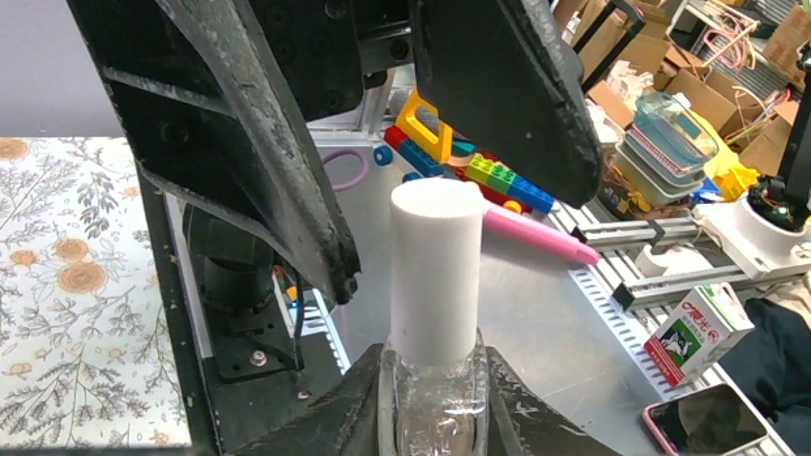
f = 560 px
If the camera swivels sideways, in which direction, right or left, is the floral cloth seen at [29, 354] lost before it is ever centred?
right
On a centred gripper, which side is a bumper pad against the floral cloth seen at [29, 354] least needed, left or right?
right
